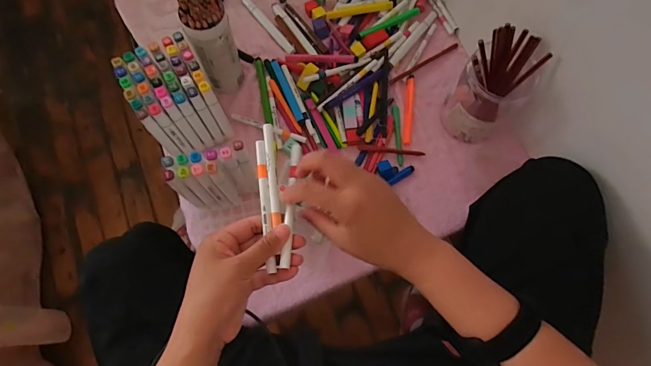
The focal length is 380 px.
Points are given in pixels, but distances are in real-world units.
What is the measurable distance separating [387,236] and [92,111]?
1.275 m

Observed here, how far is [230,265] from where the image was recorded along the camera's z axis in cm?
34.3

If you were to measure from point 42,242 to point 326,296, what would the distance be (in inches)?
33.21

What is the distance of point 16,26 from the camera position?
1.340 meters

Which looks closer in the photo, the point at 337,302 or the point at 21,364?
the point at 21,364

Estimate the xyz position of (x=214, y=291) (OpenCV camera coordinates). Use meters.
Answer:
(-0.096, 0.095, 0.334)

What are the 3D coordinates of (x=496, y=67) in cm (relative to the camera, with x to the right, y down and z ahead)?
(25.1, -16.9, 56.0)

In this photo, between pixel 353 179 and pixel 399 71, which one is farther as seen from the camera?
pixel 399 71

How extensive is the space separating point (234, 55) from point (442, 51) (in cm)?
38.5

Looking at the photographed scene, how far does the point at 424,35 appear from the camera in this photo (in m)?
0.719

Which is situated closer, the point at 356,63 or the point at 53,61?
the point at 356,63

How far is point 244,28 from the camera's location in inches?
28.50

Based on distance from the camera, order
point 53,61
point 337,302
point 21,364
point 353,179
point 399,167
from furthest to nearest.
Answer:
1. point 53,61
2. point 337,302
3. point 21,364
4. point 399,167
5. point 353,179

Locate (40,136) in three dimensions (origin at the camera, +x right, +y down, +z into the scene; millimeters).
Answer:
(-926, -152, 1249)

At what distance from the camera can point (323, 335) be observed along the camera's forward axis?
1091 mm

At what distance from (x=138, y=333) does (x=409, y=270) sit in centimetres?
38.1

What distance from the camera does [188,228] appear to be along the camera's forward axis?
0.621m

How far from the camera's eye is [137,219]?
3.799 ft

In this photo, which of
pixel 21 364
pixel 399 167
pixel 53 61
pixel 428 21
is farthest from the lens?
pixel 53 61

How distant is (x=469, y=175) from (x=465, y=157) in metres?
0.034

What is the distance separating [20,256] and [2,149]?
303 mm

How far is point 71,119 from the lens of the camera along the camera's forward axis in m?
1.271

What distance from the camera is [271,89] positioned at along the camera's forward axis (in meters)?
0.674
